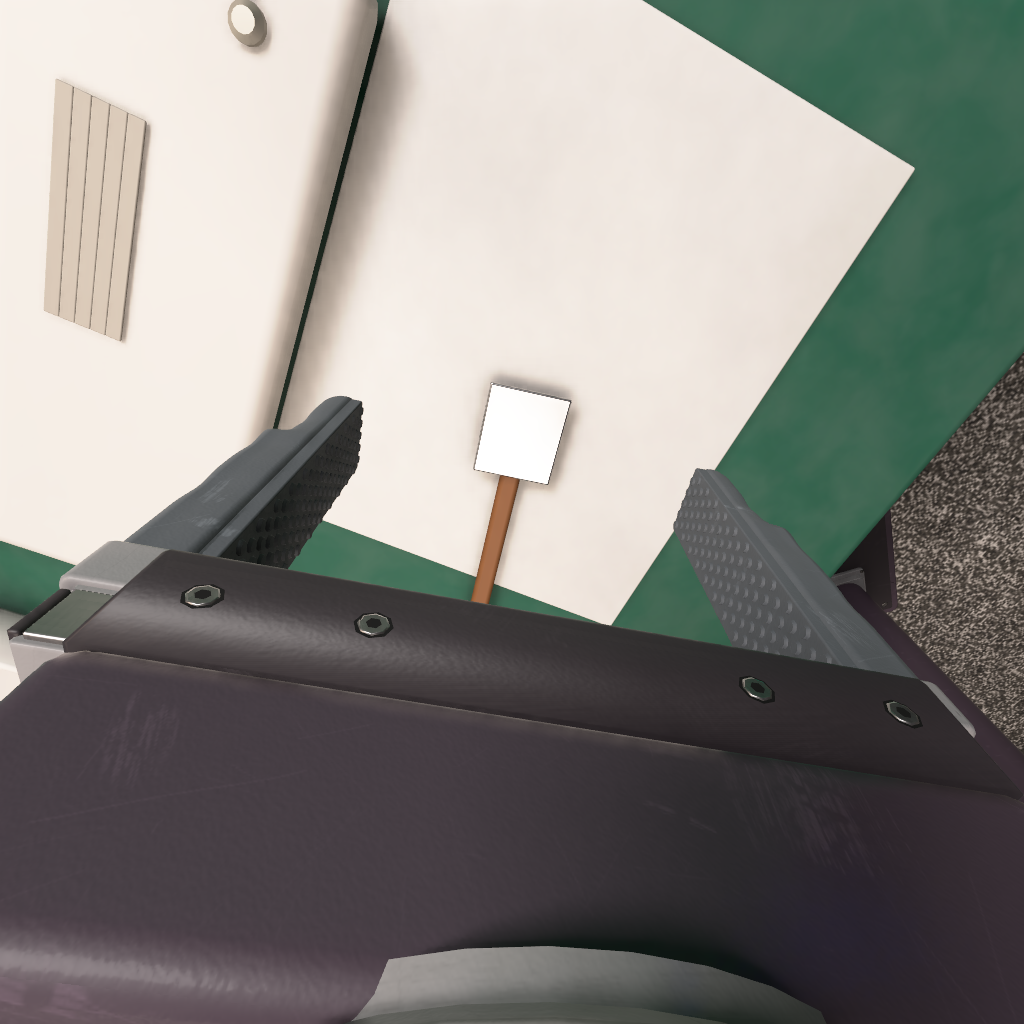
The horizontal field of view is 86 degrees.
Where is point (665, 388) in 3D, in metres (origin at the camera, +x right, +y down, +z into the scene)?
(0.097, -0.078, 0.348)

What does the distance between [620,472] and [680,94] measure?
0.21m

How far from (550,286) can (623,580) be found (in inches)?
8.49

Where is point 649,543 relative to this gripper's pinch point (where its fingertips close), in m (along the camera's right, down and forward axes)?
(0.096, 0.038, 0.215)

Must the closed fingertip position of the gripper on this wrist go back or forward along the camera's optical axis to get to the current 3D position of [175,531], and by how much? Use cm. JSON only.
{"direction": "back", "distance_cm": 9.1}

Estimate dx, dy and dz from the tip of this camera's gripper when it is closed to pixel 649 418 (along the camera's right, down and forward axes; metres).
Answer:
(0.085, -0.046, 0.172)

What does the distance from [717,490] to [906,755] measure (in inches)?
4.27

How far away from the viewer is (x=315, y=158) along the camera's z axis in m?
0.27

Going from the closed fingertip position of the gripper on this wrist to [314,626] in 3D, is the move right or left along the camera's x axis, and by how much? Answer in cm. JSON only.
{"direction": "left", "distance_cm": 2.8}

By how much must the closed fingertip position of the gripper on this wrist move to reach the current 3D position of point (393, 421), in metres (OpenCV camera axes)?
(-0.082, -0.044, 0.174)

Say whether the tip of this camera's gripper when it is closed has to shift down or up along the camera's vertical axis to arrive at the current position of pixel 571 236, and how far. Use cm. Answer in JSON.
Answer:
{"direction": "up", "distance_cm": 14.0}

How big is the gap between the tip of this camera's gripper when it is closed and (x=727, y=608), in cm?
7.7

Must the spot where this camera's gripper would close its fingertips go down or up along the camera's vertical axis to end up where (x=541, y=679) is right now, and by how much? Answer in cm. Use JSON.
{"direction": "down", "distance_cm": 3.5}

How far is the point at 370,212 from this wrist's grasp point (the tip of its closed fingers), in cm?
21.0

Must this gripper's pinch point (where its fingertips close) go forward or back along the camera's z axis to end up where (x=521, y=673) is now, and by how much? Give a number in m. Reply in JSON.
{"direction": "back", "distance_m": 0.119}

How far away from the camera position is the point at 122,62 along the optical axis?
0.818 feet

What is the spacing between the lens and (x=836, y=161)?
292mm

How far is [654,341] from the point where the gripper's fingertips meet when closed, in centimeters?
19.3

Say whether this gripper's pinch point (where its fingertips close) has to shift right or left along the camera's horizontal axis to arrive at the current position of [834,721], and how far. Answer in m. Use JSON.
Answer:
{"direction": "right", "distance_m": 0.036}

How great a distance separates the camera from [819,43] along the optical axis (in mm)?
272
